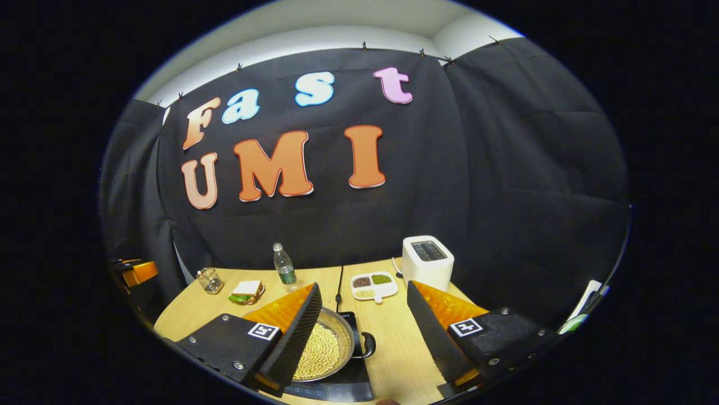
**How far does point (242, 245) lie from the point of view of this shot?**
Looks like 0.765 meters.

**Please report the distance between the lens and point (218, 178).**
That's 0.668 meters.

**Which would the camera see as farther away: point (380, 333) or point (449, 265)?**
Probably point (449, 265).

